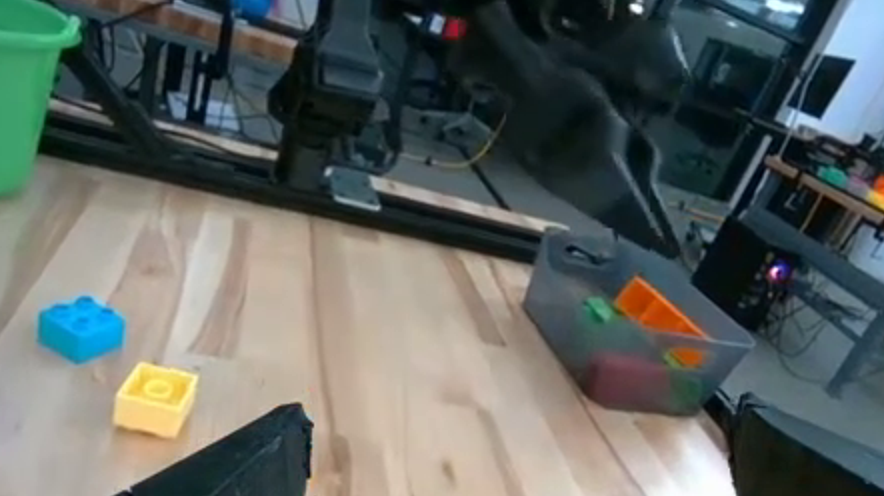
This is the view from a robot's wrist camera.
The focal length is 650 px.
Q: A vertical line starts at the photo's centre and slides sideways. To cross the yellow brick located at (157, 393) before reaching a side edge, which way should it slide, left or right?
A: Left
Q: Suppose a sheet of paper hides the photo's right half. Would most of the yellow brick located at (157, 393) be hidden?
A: No
